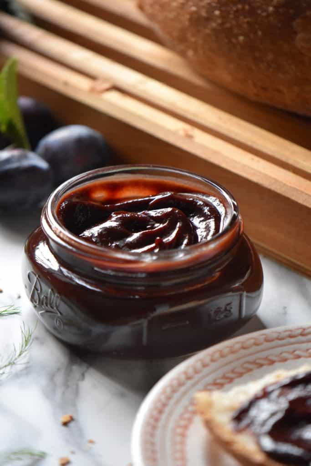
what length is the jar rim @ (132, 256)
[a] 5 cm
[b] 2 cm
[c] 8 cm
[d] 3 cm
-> c
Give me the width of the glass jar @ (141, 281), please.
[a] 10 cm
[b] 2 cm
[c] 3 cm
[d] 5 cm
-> a
